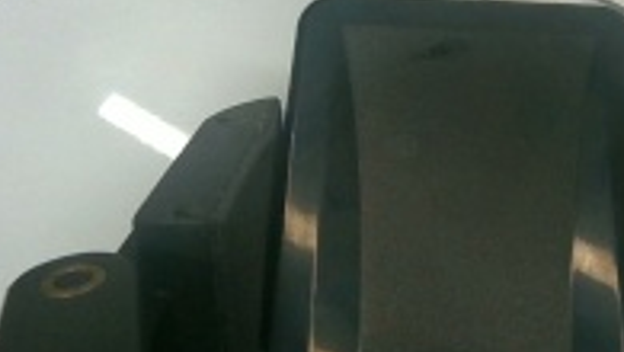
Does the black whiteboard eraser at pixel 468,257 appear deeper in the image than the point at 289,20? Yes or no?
No.
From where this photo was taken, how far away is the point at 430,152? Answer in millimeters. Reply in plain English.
The point at 430,152 is at a depth of 87 mm.
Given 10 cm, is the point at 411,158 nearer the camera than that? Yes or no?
Yes.
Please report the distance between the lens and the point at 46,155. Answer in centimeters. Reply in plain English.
The distance between the lens and the point at 46,155 is 13 cm.
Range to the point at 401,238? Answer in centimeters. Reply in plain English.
In this image, the depth of the point at 401,238 is roughly 8 cm.
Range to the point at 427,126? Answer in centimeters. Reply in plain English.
The point at 427,126 lies at roughly 9 cm from the camera.
